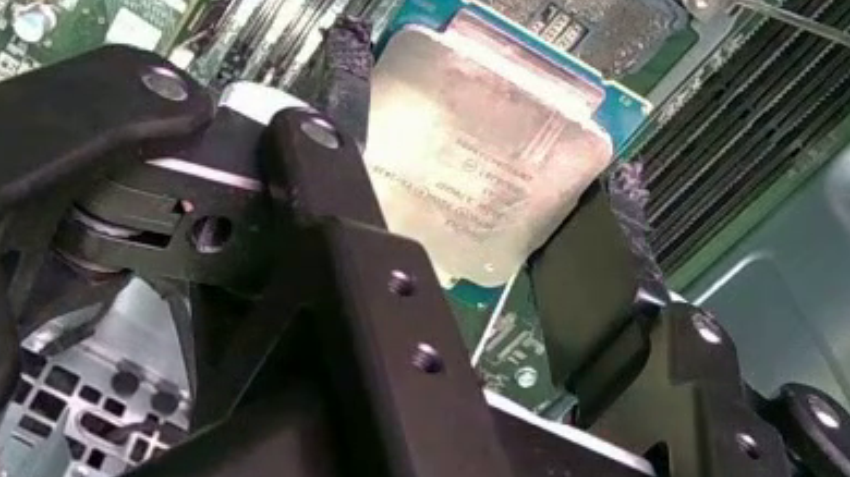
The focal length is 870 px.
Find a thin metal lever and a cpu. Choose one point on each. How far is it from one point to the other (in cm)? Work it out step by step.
Thin metal lever: at (831, 33), depth ≈ 23.3 cm
Cpu: at (476, 155), depth ≈ 14.5 cm
Difference across the image ≈ 11.1 cm
Depth difference = 23.3 − 14.5 = 8.8 cm
Total distance = √(difference across the image² + depth difference²) = √(11.1² + 8.8²) = 14.2 cm
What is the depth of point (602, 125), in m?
0.14
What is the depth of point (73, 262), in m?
0.10
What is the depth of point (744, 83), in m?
0.24
